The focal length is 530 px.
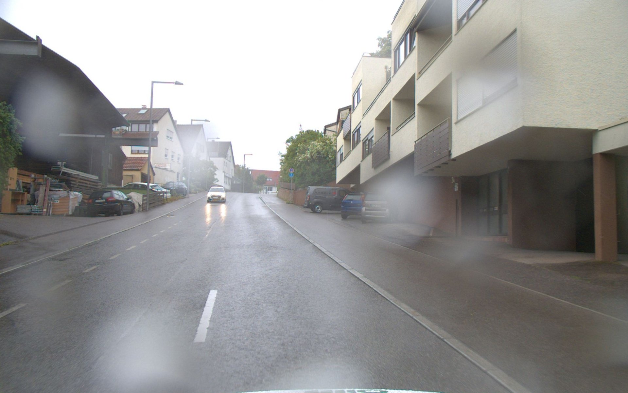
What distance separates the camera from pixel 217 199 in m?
51.3

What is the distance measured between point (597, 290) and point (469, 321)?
3.50m

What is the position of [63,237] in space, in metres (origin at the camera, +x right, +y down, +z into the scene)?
(-8.09, 1.34, 16.69)

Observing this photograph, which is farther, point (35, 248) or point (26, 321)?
point (35, 248)

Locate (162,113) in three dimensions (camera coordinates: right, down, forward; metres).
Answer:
(-21.95, -10.65, 74.16)

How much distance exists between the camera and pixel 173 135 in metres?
77.1

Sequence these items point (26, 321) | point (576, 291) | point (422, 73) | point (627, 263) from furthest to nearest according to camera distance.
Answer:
point (422, 73) → point (627, 263) → point (576, 291) → point (26, 321)

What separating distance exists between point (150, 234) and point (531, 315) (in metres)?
15.3

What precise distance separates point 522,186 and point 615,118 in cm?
448

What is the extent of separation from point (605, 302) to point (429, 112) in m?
13.6

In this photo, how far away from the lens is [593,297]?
811 cm

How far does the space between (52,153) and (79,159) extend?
9.84ft

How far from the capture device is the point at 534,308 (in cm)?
718

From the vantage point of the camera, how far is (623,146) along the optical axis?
36.4ft

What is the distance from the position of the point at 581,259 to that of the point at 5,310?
11.3 metres

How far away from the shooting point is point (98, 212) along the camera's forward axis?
2875 centimetres

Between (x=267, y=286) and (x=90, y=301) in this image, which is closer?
(x=90, y=301)

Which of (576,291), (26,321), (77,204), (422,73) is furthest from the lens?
(77,204)

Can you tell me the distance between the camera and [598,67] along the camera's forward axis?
11944 millimetres

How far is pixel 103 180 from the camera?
4122 cm

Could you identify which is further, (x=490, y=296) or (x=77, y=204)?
(x=77, y=204)

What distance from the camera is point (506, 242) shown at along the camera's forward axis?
1646cm

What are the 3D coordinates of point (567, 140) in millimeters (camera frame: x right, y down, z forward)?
(6131, -1251, 13030)
